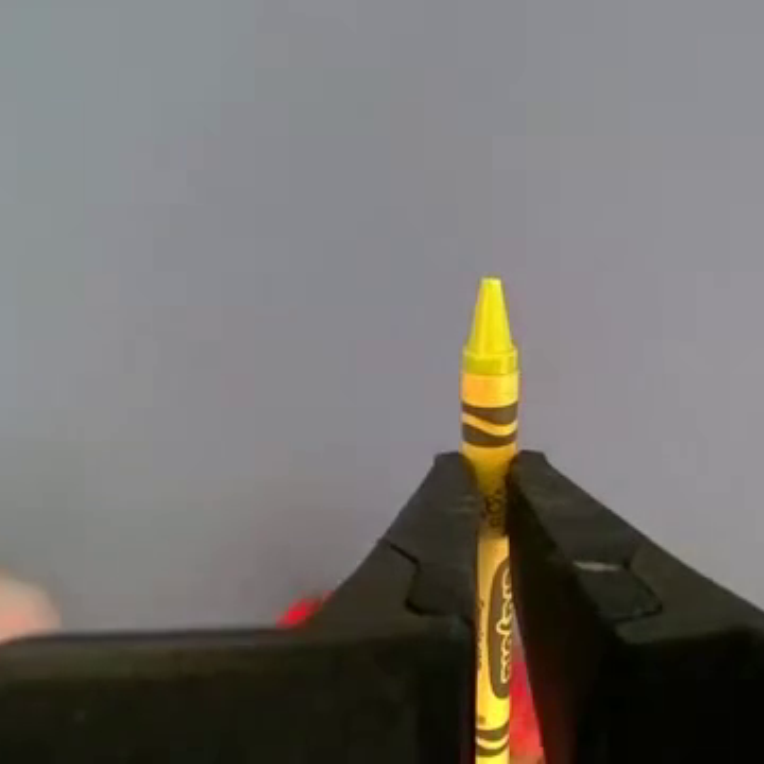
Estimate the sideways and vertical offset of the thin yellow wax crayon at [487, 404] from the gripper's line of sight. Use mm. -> 1 left; 19 up
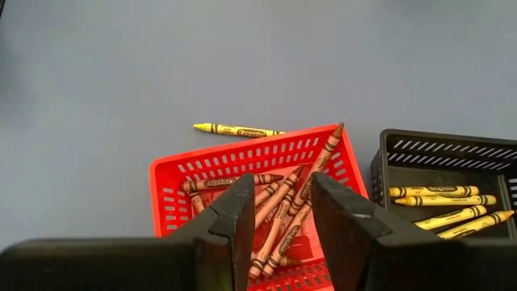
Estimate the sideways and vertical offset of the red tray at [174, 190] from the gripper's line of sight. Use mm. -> 78 left; 53 down
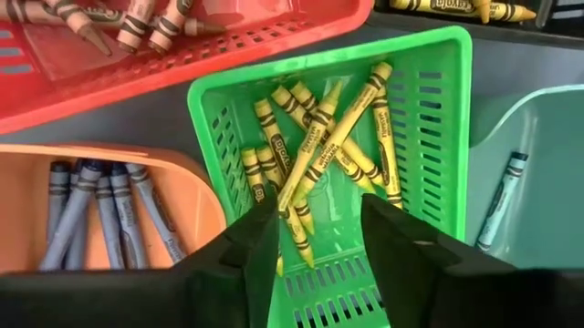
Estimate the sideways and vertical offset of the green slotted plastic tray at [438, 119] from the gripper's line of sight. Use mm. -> 59 right; 26 up
